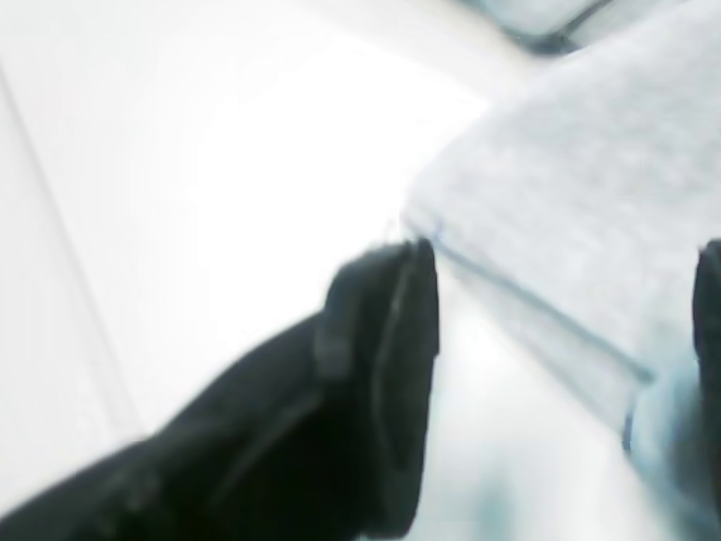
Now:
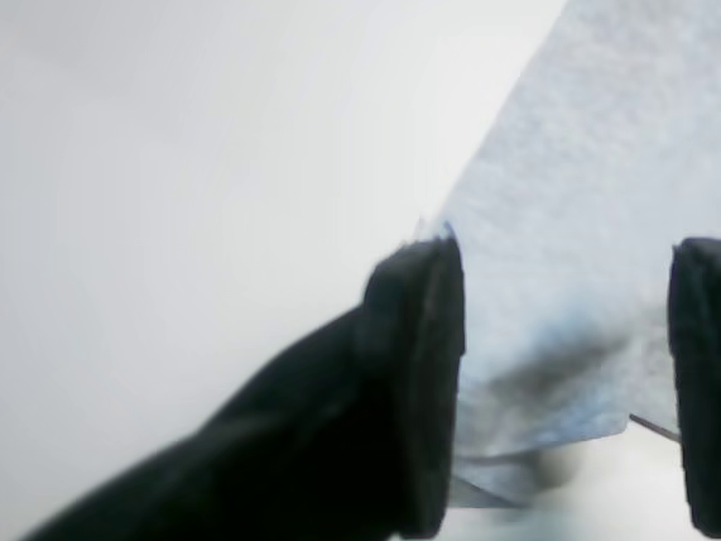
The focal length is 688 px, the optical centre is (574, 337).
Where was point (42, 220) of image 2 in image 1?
out of view
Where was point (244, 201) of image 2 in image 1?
out of view
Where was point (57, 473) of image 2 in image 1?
out of view
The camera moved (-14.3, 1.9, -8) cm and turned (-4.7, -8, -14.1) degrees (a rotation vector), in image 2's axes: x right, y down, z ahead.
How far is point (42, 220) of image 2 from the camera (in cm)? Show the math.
Same point in image 1: out of view, so can't triangulate
Depth ≈ 22.2 cm
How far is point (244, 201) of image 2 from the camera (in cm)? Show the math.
Same point in image 1: out of view, so can't triangulate
Depth ≈ 22.8 cm
